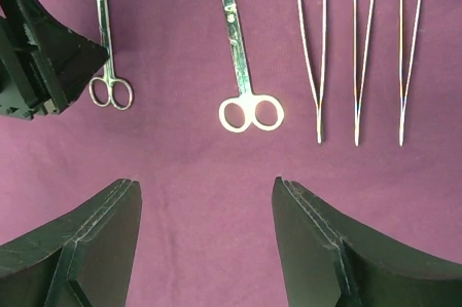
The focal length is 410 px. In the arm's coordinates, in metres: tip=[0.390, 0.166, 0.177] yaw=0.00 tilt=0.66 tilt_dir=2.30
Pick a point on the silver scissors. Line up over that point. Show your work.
Silver scissors: pixel (246, 102)
Going straight down, the gripper lands at: (310, 79)
Gap right in the picture ~ -0.047 m
Gap up in the picture ~ -0.024 m
Picture right, in the arm's axes = (cos(yaw), sin(yaw)) = (cos(0.00), sin(0.00)) = (1.000, 0.000)
Picture up, in the arm's axes = (-sin(yaw), cos(yaw)) = (0.000, 1.000)
Move = gap right * picture right + gap up * picture up = -0.047 * (1.000, 0.000) + (-0.024) * (0.000, 1.000) = (-0.047, -0.024) m
Target = tip + move = (0.390, 0.166) + (-0.047, -0.024) = (0.343, 0.142) m
Length of the move = sqrt((-0.047)**2 + (-0.024)**2) = 0.053 m
Lined up to begin with (within 0.02 m)? 0.053 >= 0.02, so no
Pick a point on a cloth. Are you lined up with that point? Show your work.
Cloth: pixel (454, 194)
Going straight down, the gripper lands at: (310, 79)
Gap right in the picture ~ 0.104 m
Gap up in the picture ~ -0.065 m
Picture right, in the arm's axes = (cos(yaw), sin(yaw)) = (cos(0.00), sin(0.00)) = (1.000, 0.000)
Picture up, in the arm's axes = (-sin(yaw), cos(yaw)) = (0.000, 1.000)
Move = gap right * picture right + gap up * picture up = 0.104 * (1.000, 0.000) + (-0.065) * (0.000, 1.000) = (0.104, -0.065) m
Target = tip + move = (0.390, 0.166) + (0.104, -0.065) = (0.494, 0.101) m
Length of the move = sqrt(0.104**2 + (-0.065)**2) = 0.123 m
Lined up (within 0.02 m)? 0.123 >= 0.02, so no
